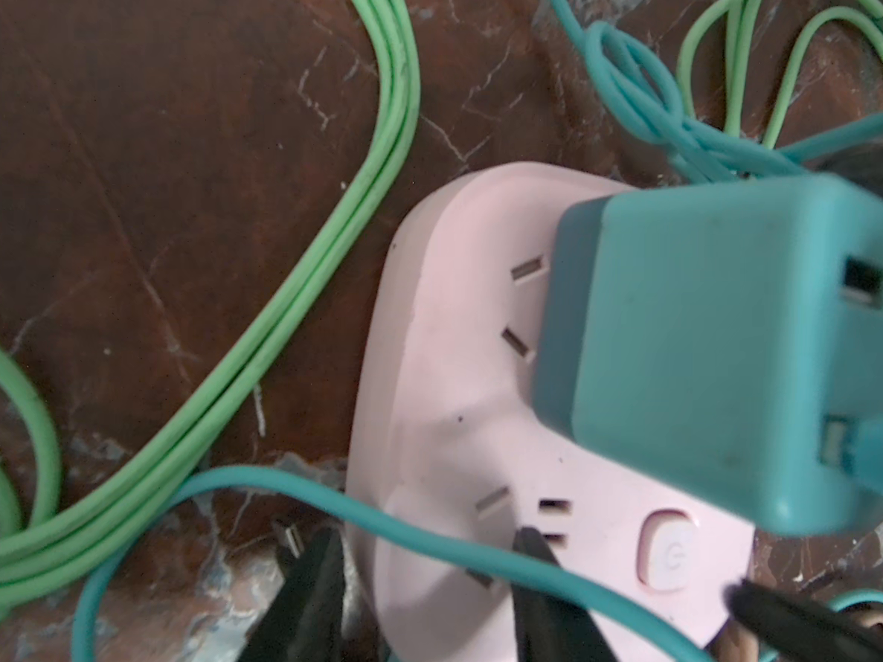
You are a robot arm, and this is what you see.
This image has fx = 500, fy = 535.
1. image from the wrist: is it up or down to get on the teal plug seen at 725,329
up
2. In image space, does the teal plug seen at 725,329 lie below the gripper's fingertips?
no
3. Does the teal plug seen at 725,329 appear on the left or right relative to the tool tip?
right
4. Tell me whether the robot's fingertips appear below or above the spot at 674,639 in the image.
above
